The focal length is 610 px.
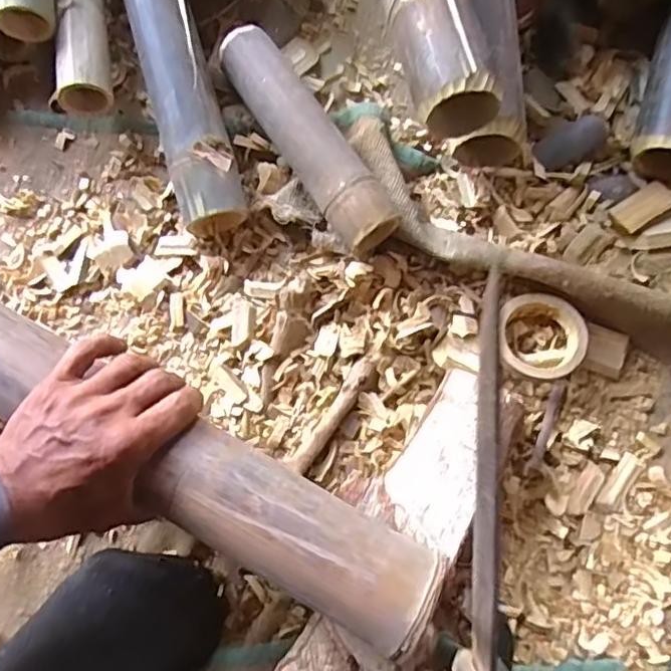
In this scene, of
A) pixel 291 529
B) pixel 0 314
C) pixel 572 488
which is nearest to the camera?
pixel 291 529

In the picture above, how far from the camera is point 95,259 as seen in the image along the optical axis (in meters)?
0.531

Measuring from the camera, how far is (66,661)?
42.5cm

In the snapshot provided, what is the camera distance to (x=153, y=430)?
0.397m

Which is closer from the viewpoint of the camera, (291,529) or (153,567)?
(291,529)

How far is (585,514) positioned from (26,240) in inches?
21.06

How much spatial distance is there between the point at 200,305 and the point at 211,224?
0.242ft

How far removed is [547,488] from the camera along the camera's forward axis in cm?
50.6

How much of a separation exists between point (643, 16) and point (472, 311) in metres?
0.330

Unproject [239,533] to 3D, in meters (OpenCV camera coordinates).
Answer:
(-0.062, 0.129, 0.397)

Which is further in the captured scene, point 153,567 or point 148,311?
point 148,311

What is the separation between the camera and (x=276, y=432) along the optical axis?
513mm

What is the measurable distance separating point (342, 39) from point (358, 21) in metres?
0.030

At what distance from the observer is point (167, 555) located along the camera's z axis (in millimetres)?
485

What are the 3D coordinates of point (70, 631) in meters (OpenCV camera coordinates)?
(-0.192, 0.215, 0.439)

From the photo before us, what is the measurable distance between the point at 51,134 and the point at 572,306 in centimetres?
49.0

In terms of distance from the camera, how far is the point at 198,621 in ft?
1.536

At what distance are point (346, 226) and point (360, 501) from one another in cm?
21.7

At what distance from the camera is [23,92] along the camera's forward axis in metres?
0.567

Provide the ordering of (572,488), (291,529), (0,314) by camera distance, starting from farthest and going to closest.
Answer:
(572,488)
(0,314)
(291,529)

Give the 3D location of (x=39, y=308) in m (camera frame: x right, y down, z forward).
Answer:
(-0.259, -0.023, 0.524)

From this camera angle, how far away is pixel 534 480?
510 mm
